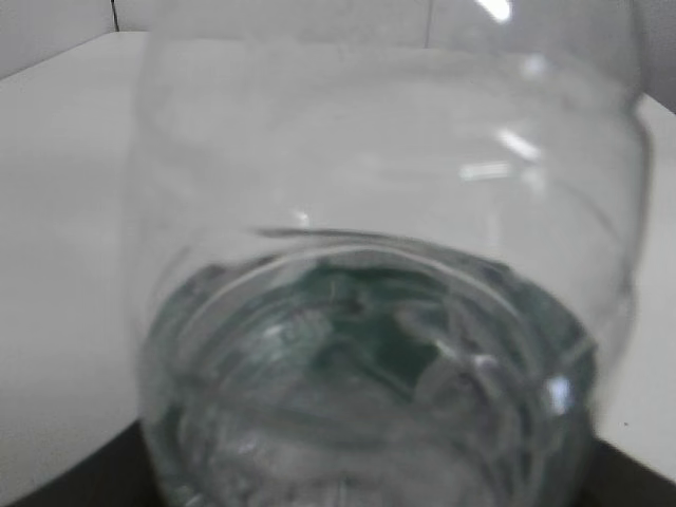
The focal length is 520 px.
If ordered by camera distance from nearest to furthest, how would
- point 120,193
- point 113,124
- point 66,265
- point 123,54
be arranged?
point 66,265
point 120,193
point 113,124
point 123,54

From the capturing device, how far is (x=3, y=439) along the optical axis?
0.146 m

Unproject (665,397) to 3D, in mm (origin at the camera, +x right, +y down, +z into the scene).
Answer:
(105, 52, 168)

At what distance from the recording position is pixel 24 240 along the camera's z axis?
0.236m

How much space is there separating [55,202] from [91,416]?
0.502 feet

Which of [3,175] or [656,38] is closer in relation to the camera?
[3,175]

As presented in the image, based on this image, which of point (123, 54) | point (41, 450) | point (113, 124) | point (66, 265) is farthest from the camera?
point (123, 54)

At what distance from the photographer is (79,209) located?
10.41 inches

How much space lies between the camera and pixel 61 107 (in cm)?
39.9

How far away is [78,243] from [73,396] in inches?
3.77

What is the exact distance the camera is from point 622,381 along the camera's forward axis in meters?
0.174

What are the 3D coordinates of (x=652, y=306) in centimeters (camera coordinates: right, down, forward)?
(12.6, 2.8, 21.0)

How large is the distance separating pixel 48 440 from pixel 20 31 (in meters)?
0.468

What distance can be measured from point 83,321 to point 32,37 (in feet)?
1.407

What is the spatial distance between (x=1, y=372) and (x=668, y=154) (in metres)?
0.404

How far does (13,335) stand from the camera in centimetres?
18.3

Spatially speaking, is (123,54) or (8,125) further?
(123,54)

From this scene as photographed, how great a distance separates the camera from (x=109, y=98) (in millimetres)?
424

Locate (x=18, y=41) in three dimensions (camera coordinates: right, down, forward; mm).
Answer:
(-294, -179, 481)

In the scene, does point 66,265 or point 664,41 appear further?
point 664,41

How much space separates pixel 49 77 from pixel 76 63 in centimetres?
5.5

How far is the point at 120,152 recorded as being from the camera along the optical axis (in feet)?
1.086

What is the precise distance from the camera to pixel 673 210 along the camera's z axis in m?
0.286
